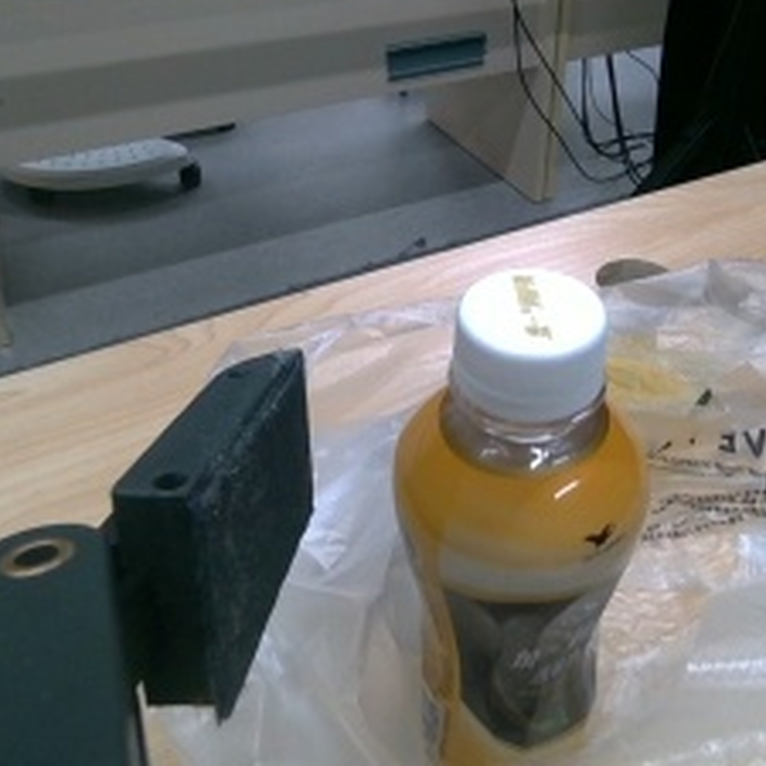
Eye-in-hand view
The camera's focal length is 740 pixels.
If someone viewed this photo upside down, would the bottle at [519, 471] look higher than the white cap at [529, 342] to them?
yes

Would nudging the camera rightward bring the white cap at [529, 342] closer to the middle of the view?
yes

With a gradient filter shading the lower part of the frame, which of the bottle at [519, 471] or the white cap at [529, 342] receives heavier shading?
the bottle

